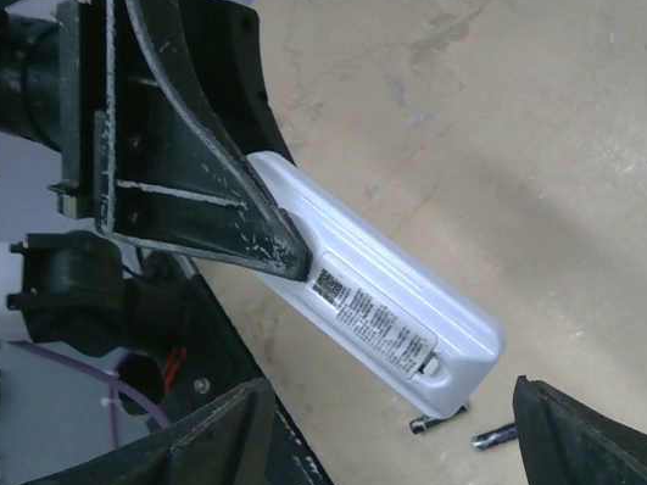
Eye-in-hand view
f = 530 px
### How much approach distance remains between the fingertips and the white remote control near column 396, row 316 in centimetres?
4.6 cm

